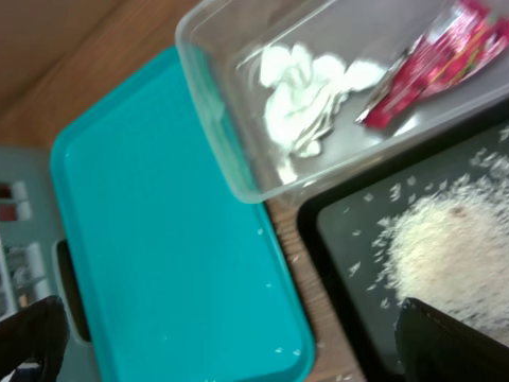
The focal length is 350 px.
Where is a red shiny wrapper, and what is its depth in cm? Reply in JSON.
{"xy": [470, 35], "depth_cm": 27.9}
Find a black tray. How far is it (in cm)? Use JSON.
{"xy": [435, 160], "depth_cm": 30.1}
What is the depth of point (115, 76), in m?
0.50
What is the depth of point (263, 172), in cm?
37.1
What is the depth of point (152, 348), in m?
0.44
